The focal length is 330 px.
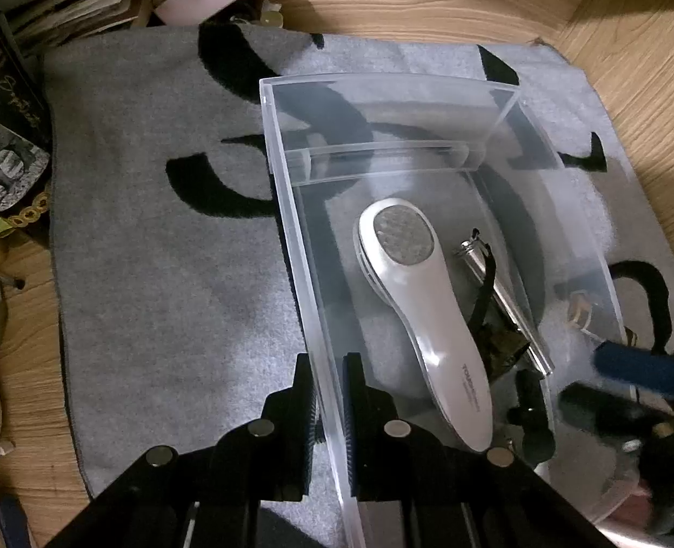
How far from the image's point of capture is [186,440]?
0.152 meters

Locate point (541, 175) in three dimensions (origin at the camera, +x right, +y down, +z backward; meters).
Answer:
(0.125, -0.061, -0.169)

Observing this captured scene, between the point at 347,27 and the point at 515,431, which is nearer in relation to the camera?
the point at 515,431

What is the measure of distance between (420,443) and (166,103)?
0.231 m

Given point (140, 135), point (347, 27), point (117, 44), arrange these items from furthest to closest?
point (347, 27)
point (140, 135)
point (117, 44)

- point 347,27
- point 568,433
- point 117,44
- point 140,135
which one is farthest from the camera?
point 347,27

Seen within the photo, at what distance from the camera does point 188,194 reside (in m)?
0.196

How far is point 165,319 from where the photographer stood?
0.562ft

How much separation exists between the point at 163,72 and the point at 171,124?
3.8 centimetres

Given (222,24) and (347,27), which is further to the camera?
(347,27)

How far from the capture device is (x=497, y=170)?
0.209 meters

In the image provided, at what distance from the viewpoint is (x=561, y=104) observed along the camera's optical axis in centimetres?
28.1

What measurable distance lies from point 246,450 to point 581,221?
18.8 centimetres

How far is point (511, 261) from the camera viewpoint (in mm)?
210

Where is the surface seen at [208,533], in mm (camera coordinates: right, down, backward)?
(-23, 47, -43)

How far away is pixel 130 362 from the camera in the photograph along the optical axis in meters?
0.161

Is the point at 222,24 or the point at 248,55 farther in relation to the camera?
the point at 248,55

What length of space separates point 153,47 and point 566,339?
1.018 ft

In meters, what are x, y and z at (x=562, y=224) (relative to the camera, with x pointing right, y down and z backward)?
(0.133, -0.030, -0.161)

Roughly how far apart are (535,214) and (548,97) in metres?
0.218

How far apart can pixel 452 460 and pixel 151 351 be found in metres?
0.166

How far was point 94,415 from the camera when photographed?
0.147 meters

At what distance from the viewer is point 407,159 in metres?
0.216
